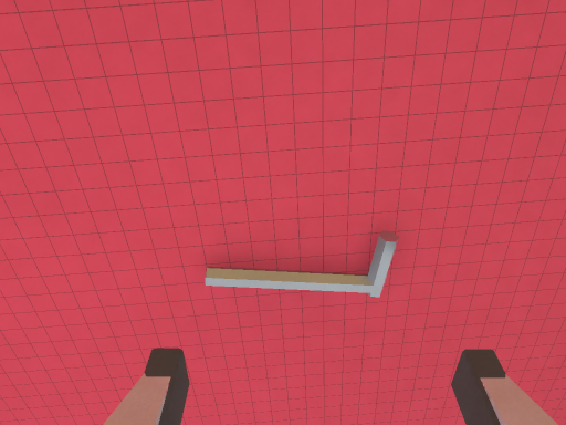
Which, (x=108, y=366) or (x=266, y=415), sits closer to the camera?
(x=108, y=366)

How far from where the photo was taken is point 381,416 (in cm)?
19.8

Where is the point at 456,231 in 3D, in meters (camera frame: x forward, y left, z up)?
(0.141, -0.058, -0.007)

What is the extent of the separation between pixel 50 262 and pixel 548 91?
0.161m

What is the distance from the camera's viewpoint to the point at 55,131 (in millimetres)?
115

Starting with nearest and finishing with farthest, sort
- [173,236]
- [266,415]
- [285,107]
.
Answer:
[285,107] < [173,236] < [266,415]

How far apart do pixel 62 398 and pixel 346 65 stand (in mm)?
177

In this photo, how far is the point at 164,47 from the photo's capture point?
0.105 metres

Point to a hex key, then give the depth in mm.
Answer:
(312,277), 143 mm

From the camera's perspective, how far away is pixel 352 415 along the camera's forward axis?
7.72 inches

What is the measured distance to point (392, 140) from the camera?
122 millimetres

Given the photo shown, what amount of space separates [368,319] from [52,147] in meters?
0.123

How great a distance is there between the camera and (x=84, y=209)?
12.9 cm

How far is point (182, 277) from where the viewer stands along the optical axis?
0.478 ft

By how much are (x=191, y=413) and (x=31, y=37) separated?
0.527 ft

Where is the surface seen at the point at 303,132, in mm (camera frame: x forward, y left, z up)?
(119, -6, 23)

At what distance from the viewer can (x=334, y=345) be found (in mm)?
169

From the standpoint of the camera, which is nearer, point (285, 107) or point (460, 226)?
point (285, 107)
